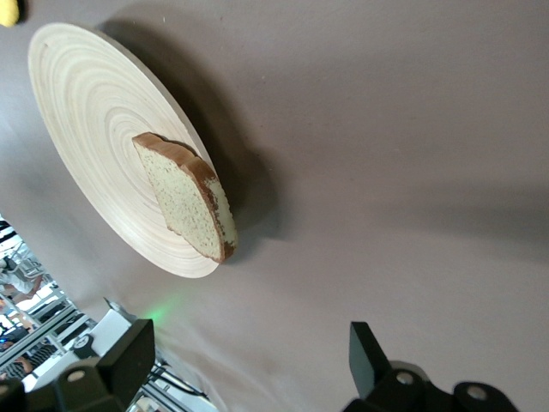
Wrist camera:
Were the photo reflected across its vertical midline, where would the round pale-wood plate near (99, 98) end up, left or right? -> right
Which half of the photo could you skip when looking for the part of the round pale-wood plate near (99, 98), left or right? -> right
